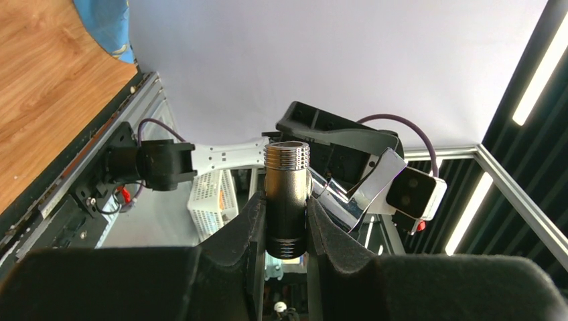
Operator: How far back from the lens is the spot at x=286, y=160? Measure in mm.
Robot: about 123 millimetres
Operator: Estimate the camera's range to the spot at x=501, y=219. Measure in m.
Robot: about 2.485 metres
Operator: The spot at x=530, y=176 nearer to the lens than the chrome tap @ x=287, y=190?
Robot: no
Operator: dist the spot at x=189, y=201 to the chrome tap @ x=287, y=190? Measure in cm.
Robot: about 83.5 centimetres
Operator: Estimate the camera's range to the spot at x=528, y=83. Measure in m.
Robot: about 2.052 metres
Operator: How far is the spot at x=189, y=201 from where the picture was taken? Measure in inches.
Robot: about 35.2 inches
